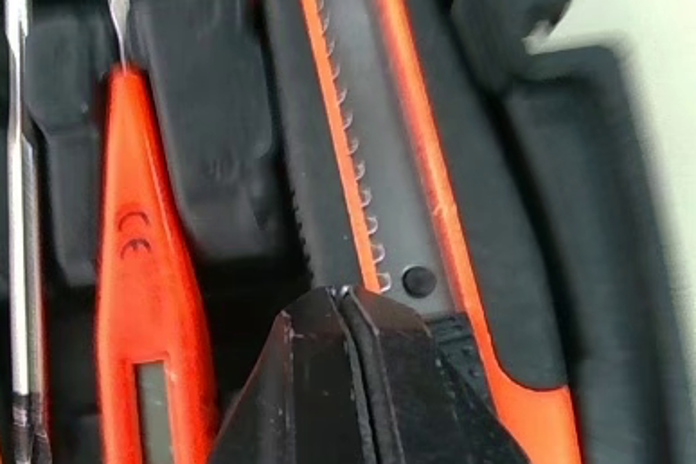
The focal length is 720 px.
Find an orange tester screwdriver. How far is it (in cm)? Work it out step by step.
Location: (157, 376)
Opposite edges: (97, 330), (204, 323)
Span in the image = sqrt((204 - 97)^2 + (330 - 323)^2) = 107 px
Physical span ≈ 1.6 cm
Depth = focal length * physical span / span in the image = 720 * 1.6 / 107 = 10.8 cm
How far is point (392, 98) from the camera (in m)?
0.112
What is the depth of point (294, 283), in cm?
11.9
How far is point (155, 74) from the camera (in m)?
0.116
